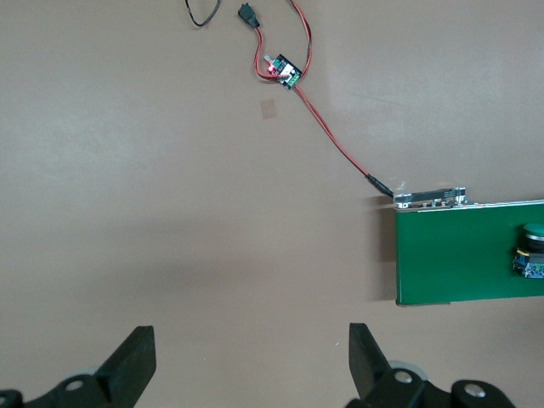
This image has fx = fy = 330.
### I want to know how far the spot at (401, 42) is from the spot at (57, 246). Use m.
0.689 m

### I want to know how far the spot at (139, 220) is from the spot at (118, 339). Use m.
0.235 m

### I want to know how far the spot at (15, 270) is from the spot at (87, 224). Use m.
0.166 m

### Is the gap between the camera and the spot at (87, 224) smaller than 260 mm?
no

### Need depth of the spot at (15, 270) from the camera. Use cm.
60.2 cm

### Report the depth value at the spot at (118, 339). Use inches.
24.2 in

